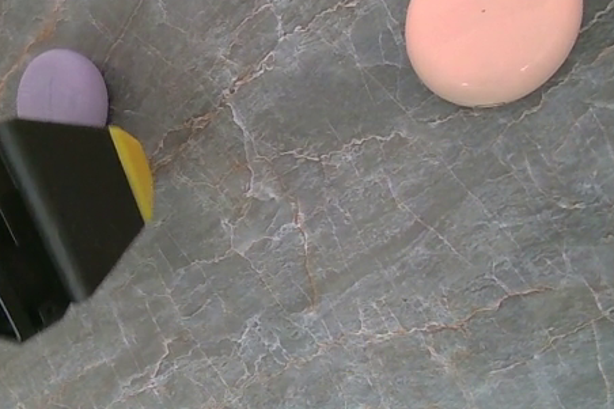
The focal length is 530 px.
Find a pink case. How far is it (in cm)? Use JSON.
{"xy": [496, 18], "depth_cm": 15.0}
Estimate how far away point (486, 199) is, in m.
0.173
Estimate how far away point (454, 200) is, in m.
0.178
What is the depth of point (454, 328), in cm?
18.1
